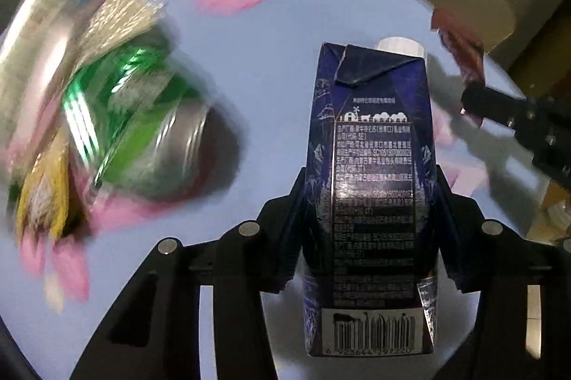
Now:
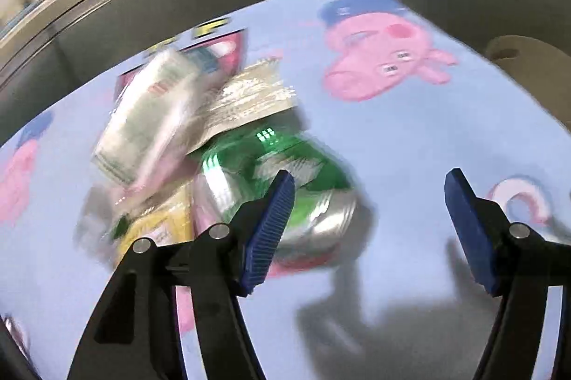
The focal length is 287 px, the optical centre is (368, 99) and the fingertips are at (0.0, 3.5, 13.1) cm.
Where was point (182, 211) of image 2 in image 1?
[58, 156]
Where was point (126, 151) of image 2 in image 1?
[6, 97]
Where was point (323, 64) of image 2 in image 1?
out of view
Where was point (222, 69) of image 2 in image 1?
[99, 0]
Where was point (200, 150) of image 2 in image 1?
[69, 84]
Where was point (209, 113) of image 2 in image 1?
[81, 46]
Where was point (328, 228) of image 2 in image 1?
[177, 149]
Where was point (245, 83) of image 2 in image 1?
[111, 9]
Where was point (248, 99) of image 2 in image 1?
[112, 25]
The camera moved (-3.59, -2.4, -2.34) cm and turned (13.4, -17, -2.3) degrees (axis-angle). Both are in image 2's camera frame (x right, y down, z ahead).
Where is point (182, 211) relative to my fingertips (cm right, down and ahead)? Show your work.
Same point in image 1: (58, 156)
Lens distortion: too large to triangulate
Depth ≈ 17.2 cm
Right of the camera ≈ -14.2 cm
Down from the camera ≈ 8.5 cm
From the fingertips = (right, down, depth) - fingertips = (-14.2, 8.5, 17.2) - (0.0, 3.5, 13.1) = (-14.2, 5.0, 4.1) cm
Between the fingers? no
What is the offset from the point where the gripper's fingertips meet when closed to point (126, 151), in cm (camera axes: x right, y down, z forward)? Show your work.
Same point in image 1: (6, 97)
Lens distortion: too large to triangulate
Depth ≈ 15.8 cm
Right of the camera ≈ -18.5 cm
Down from the camera ≈ 3.9 cm
From the fingertips = (right, down, depth) - fingertips = (-18.5, 3.9, 15.8) - (0.0, 3.5, 13.1) = (-18.5, 0.4, 2.7) cm
Between the fingers? no
